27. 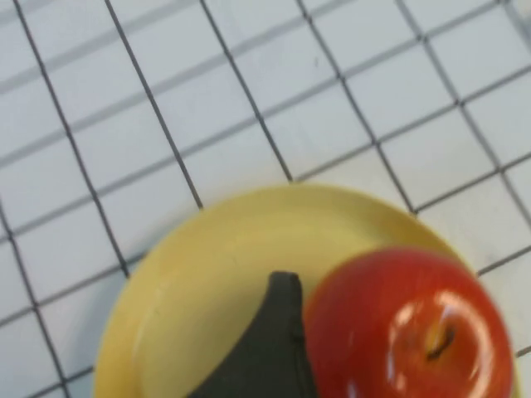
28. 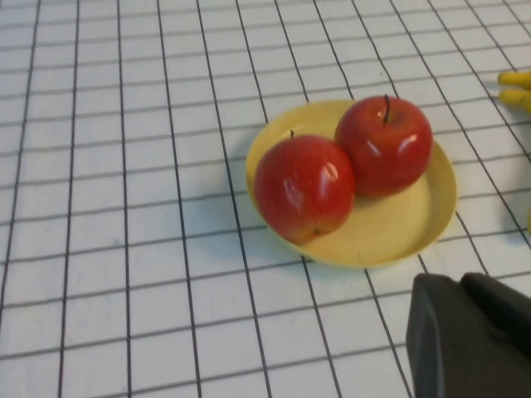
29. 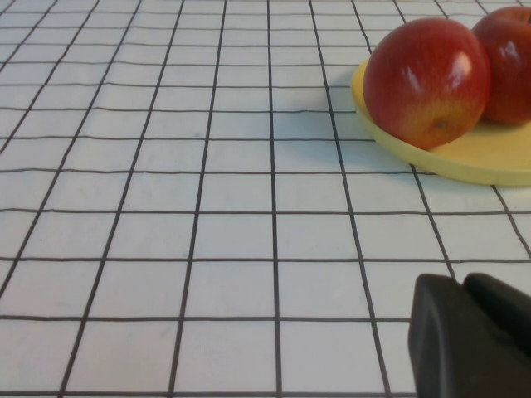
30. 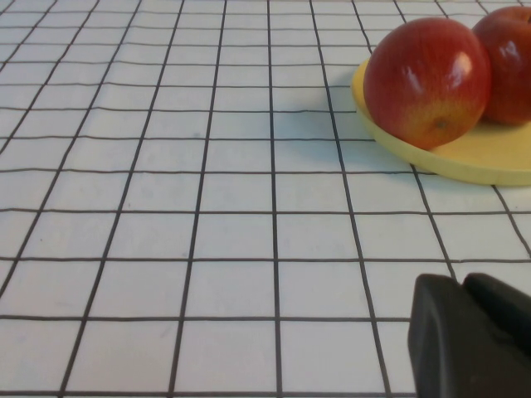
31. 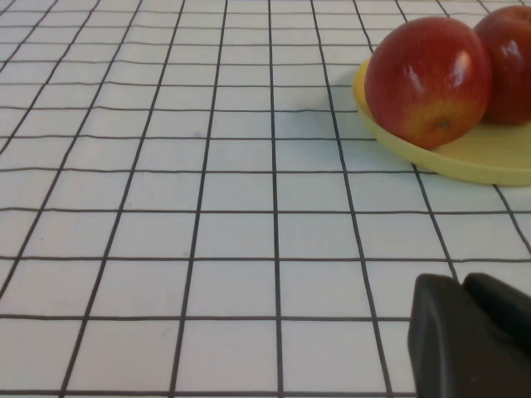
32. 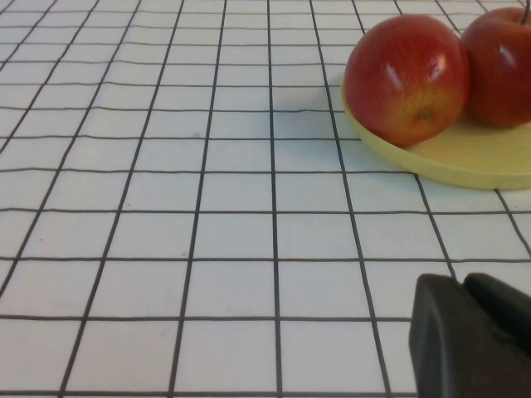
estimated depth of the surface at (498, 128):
15 inches
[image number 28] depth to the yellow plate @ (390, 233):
17 inches
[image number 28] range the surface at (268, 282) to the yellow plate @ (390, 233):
4 inches
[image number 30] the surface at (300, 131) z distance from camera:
15 inches
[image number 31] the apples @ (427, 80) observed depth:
12 inches
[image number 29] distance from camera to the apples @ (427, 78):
12 inches
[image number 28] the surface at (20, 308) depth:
15 inches
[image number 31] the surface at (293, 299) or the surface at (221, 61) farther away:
the surface at (221, 61)
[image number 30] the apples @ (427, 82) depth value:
12 inches
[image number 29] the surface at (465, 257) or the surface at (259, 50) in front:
the surface at (465, 257)
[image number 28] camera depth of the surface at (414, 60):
22 inches
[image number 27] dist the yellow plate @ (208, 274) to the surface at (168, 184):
2 inches
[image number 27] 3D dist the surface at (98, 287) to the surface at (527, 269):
8 inches
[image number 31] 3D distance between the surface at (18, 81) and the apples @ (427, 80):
13 inches
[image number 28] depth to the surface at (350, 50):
23 inches
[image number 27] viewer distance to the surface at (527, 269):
10 inches
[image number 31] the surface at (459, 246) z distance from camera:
11 inches
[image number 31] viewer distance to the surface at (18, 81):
17 inches
